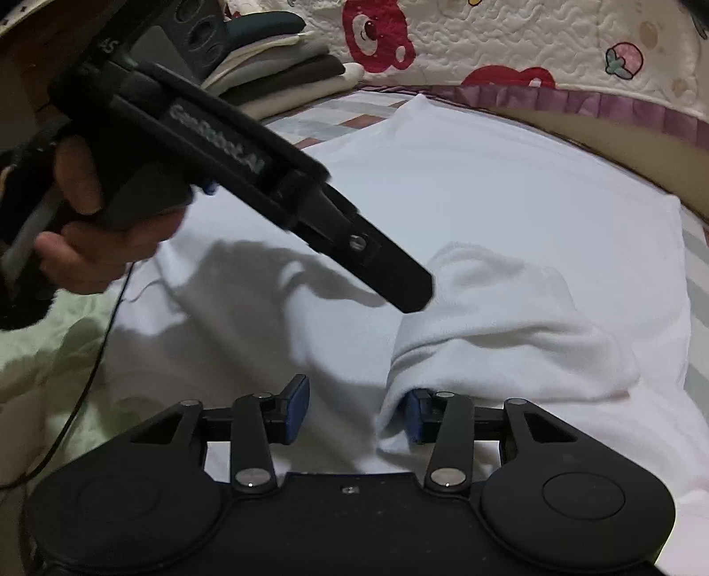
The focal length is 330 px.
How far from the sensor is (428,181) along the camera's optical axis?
35.4 cm

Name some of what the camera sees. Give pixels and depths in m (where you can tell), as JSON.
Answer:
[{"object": "bear-print quilt", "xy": [509, 40]}, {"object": "thin cable", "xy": [89, 377]}, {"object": "garment", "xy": [465, 186], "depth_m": 0.347}]

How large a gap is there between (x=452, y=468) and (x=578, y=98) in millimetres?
600

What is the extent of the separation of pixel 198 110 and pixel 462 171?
36.2 cm

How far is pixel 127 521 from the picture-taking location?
3.7cm

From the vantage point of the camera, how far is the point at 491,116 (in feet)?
1.641

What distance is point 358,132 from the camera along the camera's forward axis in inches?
18.05

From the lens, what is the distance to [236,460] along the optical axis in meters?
0.061

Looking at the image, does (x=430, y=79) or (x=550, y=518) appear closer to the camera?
(x=550, y=518)

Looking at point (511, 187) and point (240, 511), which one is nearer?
point (240, 511)

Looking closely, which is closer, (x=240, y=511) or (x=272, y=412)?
(x=240, y=511)

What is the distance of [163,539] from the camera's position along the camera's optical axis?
0.118 ft

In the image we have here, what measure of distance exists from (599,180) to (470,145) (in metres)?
0.212

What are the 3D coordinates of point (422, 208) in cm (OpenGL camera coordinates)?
(7.5, 9.9, -31.9)

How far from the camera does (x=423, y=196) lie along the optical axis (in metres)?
0.333

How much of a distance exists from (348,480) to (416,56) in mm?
700

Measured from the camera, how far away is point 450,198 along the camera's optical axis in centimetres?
33.1

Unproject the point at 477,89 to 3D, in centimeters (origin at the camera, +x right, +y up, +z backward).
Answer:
(23.7, 40.0, -47.9)
